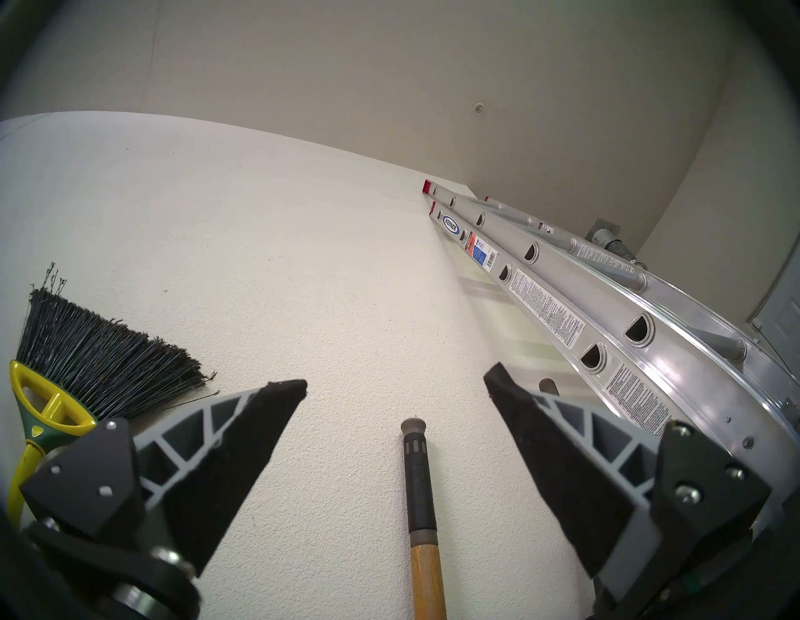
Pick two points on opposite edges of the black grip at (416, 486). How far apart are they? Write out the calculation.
True size ≈ 13.5 cm
Endpoints: (410, 432), (422, 529)
Size in the image = √((422 − 410)² + (529 − 432)²) = 98 px
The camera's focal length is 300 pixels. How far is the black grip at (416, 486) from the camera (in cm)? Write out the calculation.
Distance = focal length × true size ÷ size in the image = 300 × 13.5 ÷ 98 = 41.3 cm
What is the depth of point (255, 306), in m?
0.624
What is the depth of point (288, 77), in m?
1.603
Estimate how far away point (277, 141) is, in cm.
169.8
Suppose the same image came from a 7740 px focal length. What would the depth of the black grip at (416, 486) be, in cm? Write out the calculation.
Distance = focal length × true size ÷ size in the image = 7740 × 13.5 ÷ 98 = 1066.2 cm
